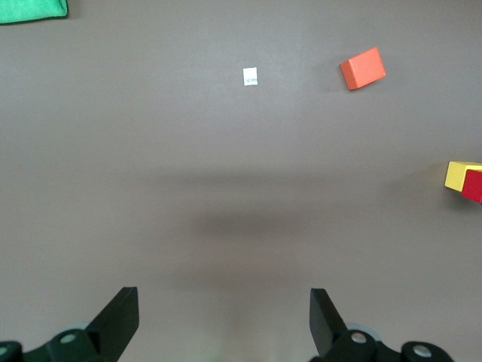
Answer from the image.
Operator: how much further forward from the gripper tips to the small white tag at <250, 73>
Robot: Estimated 383 mm.
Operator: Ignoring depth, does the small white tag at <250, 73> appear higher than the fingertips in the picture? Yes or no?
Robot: Yes.
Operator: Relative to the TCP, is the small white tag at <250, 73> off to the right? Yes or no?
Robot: yes
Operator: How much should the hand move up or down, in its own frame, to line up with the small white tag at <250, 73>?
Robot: Go 229 mm up.
